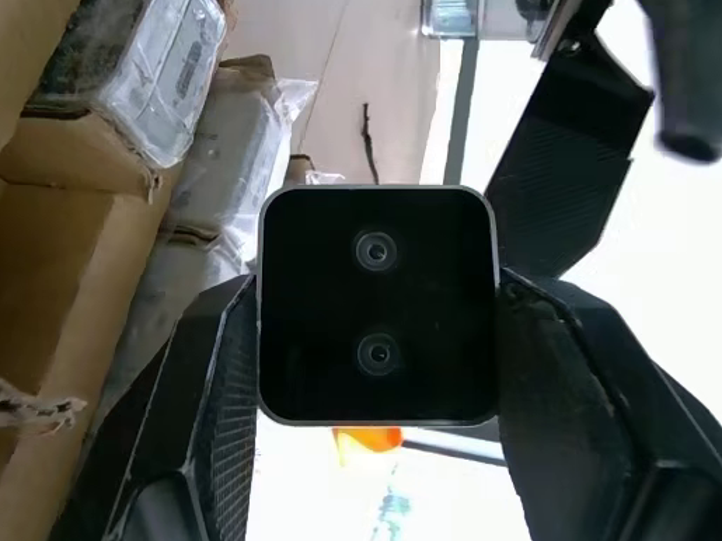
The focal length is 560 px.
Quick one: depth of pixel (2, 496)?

I'd estimate 0.09 m.

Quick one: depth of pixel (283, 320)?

I'd estimate 0.10 m.

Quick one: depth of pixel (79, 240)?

I'd estimate 0.11 m.

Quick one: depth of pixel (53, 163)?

I'd estimate 0.11 m.

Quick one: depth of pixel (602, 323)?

I'd estimate 0.07 m.

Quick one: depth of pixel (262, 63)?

I'd estimate 0.16 m.

